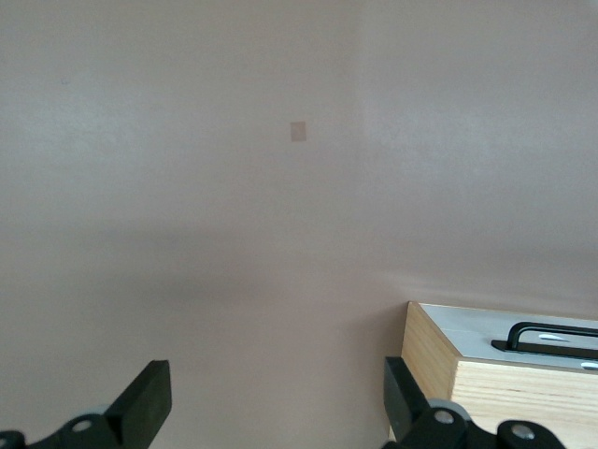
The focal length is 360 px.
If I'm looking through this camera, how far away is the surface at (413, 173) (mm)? 568 mm
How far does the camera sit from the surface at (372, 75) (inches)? 21.6 in
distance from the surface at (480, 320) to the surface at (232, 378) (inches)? 16.2 in
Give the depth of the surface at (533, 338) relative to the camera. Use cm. 47.8 cm
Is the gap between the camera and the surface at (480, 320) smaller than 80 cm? Yes
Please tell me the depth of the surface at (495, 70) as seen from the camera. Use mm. 545 mm
